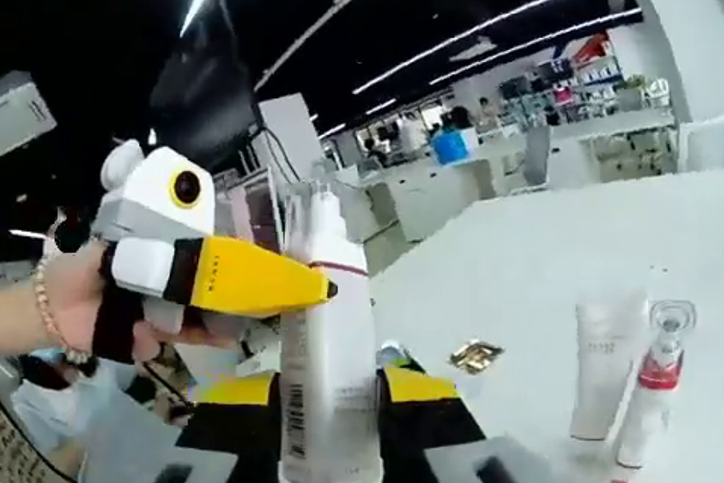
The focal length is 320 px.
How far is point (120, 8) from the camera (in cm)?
144.0
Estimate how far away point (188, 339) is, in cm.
17.5
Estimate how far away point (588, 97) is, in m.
3.195
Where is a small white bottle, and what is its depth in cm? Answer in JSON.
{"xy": [327, 359], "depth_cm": 9.7}
